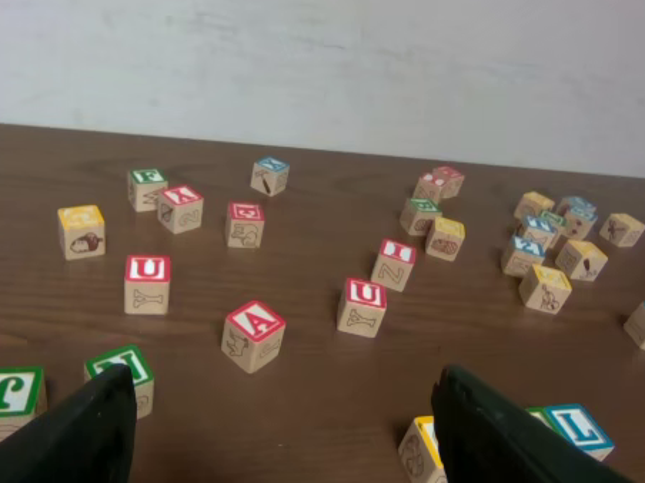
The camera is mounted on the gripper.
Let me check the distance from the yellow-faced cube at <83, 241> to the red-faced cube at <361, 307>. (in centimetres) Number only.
22.0
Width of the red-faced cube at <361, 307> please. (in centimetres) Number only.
3.3
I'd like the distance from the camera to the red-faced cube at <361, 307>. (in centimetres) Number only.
33.8
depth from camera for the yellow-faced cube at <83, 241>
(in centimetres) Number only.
36.2
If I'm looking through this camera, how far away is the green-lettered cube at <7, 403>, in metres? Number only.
0.224
